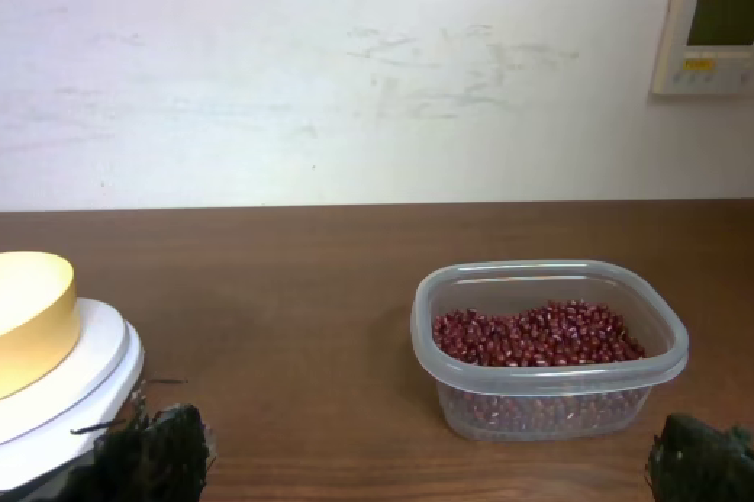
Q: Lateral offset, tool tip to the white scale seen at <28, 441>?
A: Just about 0.232 m to the left.
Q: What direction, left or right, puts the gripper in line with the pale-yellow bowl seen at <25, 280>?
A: Confirmed: left.
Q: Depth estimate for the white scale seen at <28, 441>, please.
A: Depth: 0.265 m.
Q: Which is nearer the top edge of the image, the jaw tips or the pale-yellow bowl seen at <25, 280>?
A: The pale-yellow bowl seen at <25, 280> is nearer the top of the image than the jaw tips.
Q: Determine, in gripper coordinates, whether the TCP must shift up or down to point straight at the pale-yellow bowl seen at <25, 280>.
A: It's down.
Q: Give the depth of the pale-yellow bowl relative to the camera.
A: Estimated at 0.327 m.
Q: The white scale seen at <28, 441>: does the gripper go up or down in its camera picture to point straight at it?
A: Move down in the image.
